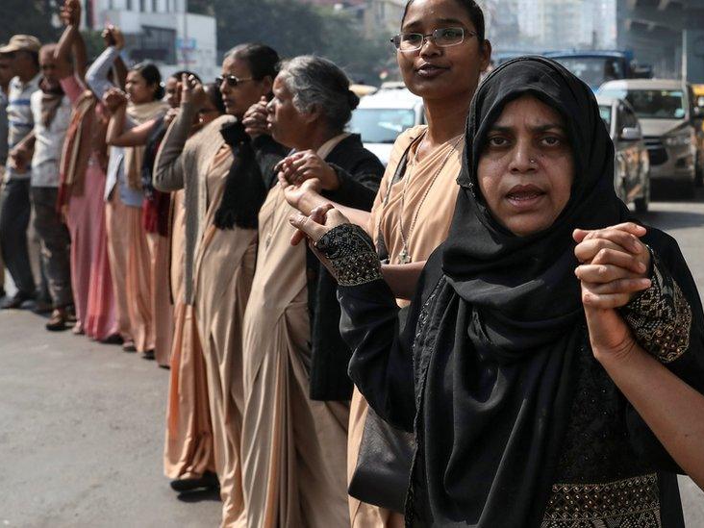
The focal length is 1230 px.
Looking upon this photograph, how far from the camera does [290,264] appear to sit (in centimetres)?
415

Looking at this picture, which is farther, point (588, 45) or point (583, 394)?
point (588, 45)

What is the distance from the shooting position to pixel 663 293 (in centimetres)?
183

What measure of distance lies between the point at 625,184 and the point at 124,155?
792 cm

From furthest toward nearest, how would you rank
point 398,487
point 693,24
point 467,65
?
point 693,24 > point 467,65 > point 398,487

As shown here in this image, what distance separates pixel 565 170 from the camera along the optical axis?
6.96 ft

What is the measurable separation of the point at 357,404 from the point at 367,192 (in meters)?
0.93

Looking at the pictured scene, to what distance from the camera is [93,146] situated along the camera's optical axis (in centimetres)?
883

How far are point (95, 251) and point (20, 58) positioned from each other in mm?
1708

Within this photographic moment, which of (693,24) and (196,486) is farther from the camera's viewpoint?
(693,24)

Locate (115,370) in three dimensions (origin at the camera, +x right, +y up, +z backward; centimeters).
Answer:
(-149, -67, -777)

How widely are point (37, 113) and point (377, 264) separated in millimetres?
7118

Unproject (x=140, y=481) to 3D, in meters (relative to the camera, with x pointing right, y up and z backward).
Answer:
(-0.95, -0.98, -5.54)

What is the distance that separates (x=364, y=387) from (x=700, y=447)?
0.77m

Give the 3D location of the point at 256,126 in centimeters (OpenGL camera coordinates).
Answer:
(-35, 50, -449)

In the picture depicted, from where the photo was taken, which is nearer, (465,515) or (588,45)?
(465,515)

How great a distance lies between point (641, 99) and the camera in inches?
820

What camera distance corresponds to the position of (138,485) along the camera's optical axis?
548cm

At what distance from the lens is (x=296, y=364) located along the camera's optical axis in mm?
4184

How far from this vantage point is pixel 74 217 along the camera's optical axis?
9.14 metres

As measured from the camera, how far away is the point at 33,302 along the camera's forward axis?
10241 millimetres

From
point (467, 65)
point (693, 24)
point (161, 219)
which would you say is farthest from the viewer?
point (693, 24)

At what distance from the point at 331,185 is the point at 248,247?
1346 millimetres
